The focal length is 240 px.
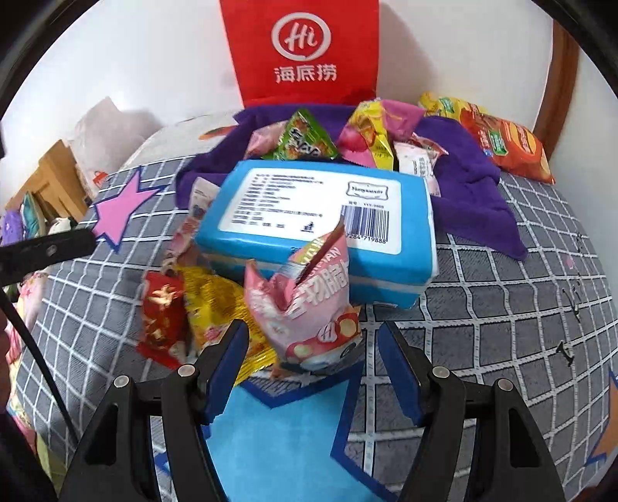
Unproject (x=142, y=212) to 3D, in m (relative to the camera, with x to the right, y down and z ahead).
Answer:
(-0.228, -0.067, 0.251)

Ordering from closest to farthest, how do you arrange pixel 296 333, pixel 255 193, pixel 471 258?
pixel 296 333 < pixel 255 193 < pixel 471 258

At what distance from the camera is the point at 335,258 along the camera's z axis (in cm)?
11.2

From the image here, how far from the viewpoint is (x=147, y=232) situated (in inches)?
9.01

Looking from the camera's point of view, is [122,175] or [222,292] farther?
[122,175]

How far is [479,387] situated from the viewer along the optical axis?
0.208ft

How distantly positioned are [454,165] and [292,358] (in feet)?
0.981

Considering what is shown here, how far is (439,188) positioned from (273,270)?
207 millimetres

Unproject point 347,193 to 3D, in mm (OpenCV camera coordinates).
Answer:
(22, -46, 151)

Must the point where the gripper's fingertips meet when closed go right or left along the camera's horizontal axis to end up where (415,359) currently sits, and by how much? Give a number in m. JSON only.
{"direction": "right", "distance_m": 0.037}

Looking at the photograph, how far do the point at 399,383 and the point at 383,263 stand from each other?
0.066 m

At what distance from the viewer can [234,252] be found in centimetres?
14.7

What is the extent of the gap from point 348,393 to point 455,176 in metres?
0.270

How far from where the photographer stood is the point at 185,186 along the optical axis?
22.8 cm

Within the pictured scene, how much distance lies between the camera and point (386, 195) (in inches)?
5.80

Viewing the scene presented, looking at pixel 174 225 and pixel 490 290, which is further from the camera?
pixel 174 225

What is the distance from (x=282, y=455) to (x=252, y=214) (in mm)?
156

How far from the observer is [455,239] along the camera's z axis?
0.198 m

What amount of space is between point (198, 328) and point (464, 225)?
23.0cm

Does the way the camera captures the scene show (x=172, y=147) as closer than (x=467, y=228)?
No

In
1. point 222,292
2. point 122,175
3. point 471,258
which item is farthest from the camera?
point 122,175

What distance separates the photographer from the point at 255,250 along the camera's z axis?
0.141 meters

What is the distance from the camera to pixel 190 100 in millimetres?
403

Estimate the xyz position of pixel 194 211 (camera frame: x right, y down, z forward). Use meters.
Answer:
(-0.104, -0.045, 0.186)

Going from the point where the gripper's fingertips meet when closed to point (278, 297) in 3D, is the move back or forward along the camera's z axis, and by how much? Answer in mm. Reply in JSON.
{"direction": "back", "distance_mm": 27}

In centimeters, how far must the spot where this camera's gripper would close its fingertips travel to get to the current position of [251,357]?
5.2

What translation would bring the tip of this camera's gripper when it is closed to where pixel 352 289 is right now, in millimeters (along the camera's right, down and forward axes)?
(24, -19, 24)
